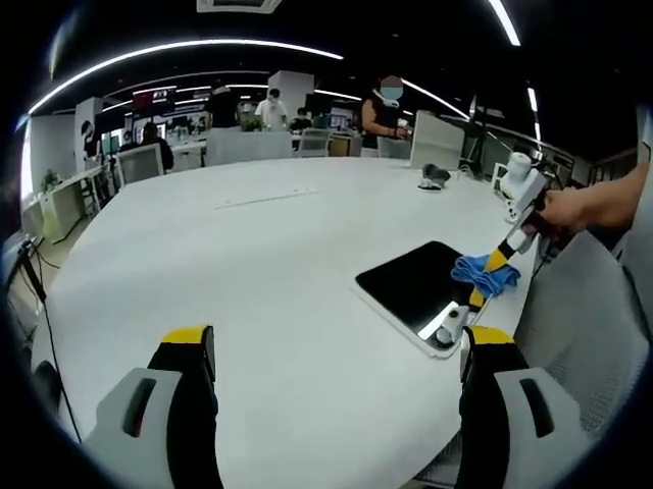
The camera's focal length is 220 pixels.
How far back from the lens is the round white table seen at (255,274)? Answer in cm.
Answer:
~30.1 cm.
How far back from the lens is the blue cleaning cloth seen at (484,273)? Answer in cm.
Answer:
~29.7 cm.
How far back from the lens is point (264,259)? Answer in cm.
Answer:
~33.6 cm.
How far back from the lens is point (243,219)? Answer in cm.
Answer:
~46.0 cm.
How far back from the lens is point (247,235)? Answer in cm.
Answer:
~39.8 cm.
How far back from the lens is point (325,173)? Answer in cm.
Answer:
~89.0 cm.
